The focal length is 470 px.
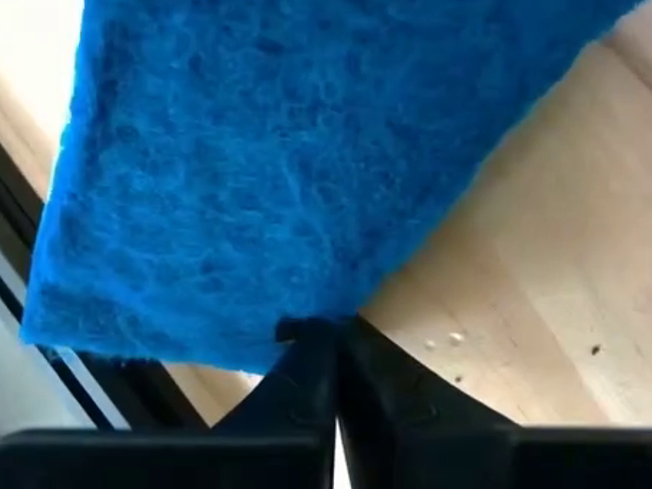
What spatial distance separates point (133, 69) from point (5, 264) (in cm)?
7.0

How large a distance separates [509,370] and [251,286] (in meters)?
0.051

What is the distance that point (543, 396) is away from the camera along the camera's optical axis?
0.086 m

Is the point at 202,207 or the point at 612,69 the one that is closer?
the point at 612,69

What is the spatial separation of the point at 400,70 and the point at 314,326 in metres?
0.051

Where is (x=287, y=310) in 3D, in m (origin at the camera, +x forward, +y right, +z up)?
(0.096, -0.008, -0.014)

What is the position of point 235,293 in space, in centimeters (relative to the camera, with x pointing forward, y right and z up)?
(9.5, -1.9, -1.0)

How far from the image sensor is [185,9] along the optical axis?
2.80 inches

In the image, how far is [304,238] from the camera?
0.290 feet

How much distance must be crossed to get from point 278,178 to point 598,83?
0.050 metres

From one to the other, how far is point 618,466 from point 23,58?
0.397ft

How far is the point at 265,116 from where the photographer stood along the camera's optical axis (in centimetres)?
7.9

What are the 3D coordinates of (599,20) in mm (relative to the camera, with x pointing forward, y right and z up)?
(65, 36, 30)

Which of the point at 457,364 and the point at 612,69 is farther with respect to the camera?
the point at 457,364

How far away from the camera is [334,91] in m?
0.076

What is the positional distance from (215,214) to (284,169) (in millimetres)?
16

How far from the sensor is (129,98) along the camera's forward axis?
77mm

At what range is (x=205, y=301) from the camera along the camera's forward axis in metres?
0.096

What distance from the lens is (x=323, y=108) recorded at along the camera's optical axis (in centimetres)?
7.7

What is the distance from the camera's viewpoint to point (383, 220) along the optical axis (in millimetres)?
85
